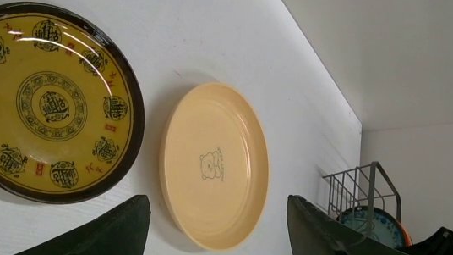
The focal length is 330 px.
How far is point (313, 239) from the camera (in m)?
0.101
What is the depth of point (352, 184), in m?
0.865
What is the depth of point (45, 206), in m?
0.252
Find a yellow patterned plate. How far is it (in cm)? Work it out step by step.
Location: (51, 105)
Edges: (50, 5), (50, 202)
Apparent size = 202 - 5 = 197 px
Actual size ~ 14.7 cm
Depth = focal length * actual size / apparent size = 330 * 14.7 / 197 = 24.6 cm
